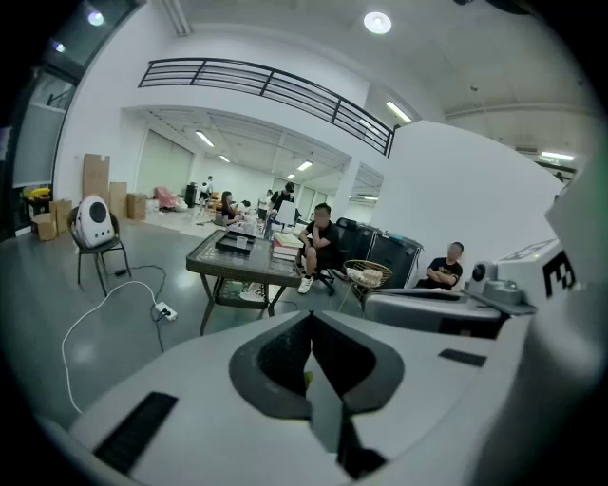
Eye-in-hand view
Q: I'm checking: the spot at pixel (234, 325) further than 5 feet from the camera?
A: No
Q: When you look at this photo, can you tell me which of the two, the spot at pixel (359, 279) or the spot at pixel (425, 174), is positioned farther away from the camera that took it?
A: The spot at pixel (425, 174)
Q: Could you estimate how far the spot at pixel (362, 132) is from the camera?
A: 8.8 feet
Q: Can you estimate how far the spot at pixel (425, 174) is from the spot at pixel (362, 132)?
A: 5.6 feet
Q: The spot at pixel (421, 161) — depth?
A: 6.9 feet
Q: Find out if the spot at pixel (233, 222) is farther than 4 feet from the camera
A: Yes
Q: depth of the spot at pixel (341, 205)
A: 9.6 feet
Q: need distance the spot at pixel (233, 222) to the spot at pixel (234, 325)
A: 6.9 feet
